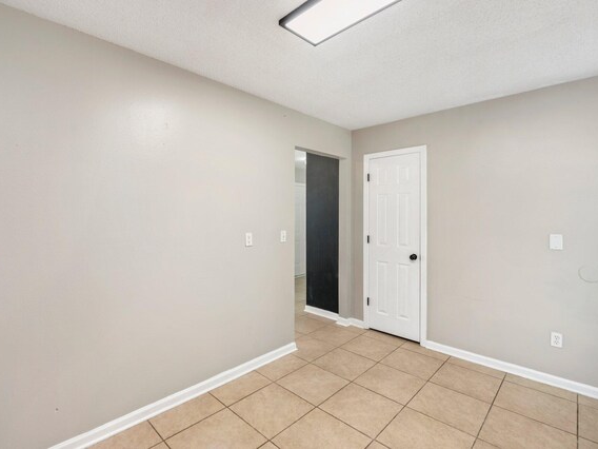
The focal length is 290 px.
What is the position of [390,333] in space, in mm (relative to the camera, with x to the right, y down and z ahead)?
(1085, 1305, 3506)

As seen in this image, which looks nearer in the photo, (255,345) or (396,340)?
(255,345)

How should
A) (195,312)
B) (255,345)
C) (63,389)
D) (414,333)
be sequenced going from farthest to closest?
(414,333) → (255,345) → (195,312) → (63,389)

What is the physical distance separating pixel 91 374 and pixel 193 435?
750 mm

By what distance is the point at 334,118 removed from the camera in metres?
3.33

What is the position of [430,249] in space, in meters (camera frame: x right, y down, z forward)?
(1.42, 0.27, 3.19)

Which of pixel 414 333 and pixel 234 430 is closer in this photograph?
pixel 234 430

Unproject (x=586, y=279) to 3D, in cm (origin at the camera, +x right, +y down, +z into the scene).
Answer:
(228, 44, 237)

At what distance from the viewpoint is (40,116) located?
160 centimetres

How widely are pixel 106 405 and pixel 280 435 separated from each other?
3.73ft

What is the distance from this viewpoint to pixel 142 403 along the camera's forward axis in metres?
1.99

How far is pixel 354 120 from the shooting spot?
340 cm

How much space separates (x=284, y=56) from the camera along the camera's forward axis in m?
2.03

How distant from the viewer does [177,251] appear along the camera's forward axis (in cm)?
218

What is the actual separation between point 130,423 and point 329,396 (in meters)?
1.42

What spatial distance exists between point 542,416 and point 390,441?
1191 mm

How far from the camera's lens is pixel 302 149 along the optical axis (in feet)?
10.6

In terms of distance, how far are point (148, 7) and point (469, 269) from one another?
3291 mm

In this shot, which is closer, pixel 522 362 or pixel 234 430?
pixel 234 430

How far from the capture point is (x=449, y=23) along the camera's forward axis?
1691 mm

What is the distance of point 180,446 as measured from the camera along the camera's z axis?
5.74ft

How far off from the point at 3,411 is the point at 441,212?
365 cm

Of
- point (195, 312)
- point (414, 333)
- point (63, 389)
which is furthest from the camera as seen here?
point (414, 333)
